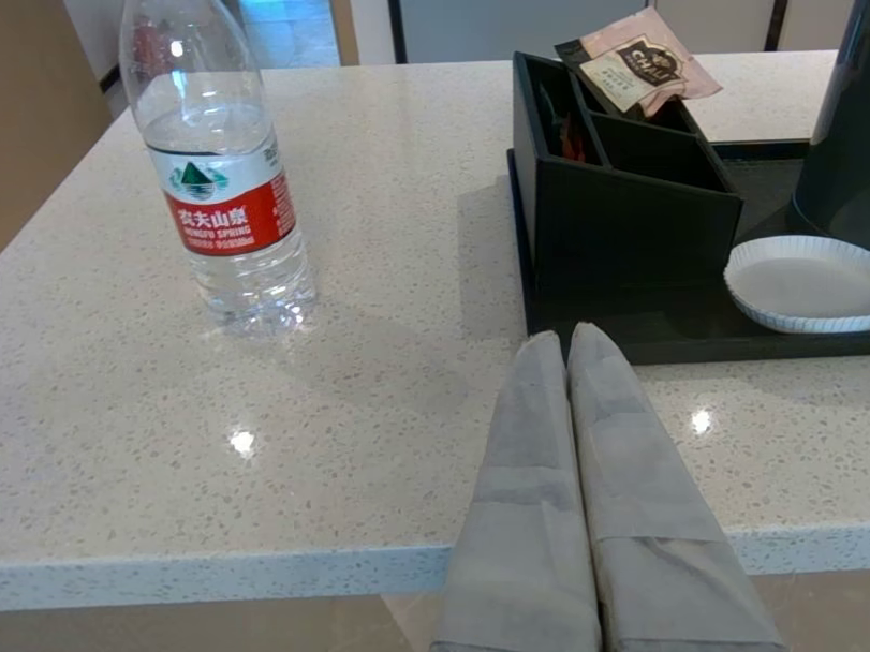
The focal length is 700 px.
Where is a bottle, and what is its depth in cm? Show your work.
Pixel: (225, 194)
Edges: (157, 178), (276, 145)
Apparent size = √((276 - 157)² + (178 - 145)²) = 123 px
Real size ≈ 5.4 cm
Depth = focal length · real size / apparent size = 700 · 5.4 / 123 = 30.7 cm
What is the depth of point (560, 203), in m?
0.369
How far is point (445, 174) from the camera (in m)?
0.549
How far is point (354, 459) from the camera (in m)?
0.343
